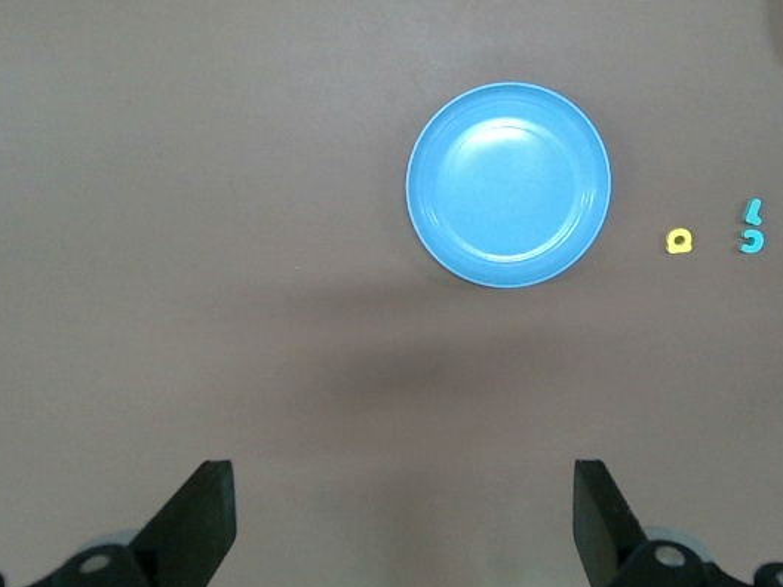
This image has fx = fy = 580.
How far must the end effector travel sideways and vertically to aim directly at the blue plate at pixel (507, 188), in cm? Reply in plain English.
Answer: The end effector points straight at the blue plate after shifting 7.5 cm right and 9.2 cm up.
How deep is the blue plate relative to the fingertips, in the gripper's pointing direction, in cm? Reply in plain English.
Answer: Counting only the direction the gripper points, the blue plate is ahead of the jaw tips by 41.4 cm.
